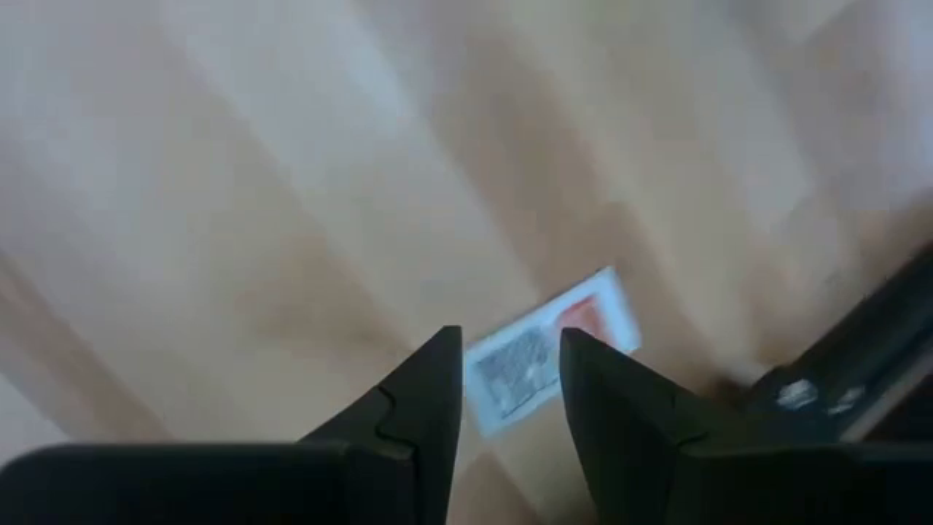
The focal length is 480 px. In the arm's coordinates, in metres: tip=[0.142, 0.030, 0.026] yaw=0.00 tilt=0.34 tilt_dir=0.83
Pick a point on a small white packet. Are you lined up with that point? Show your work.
Small white packet: pixel (510, 362)
Spot straight below the gripper: (463, 301)
Error right in the image: about 0.016 m
Error up in the image: about -0.021 m
Image right, in the arm's axes = (cos(yaw), sin(yaw)) = (cos(0.00), sin(0.00)) = (1.000, 0.000)
Image up, in the arm's axes = (-sin(yaw), cos(yaw)) = (0.000, 1.000)
Move = error right * image right + error up * image up = 0.016 * (1.000, 0.000) + (-0.021) * (0.000, 1.000) = (0.016, -0.021) m
Goal = tip + move = (0.142, 0.030) + (0.016, -0.021) = (0.158, 0.009) m
Distance to move = sqrt(0.016^2 + (-0.021)^2) = 0.026 m
Lined up (within 0.02 m)? 0.026 >= 0.02, so no
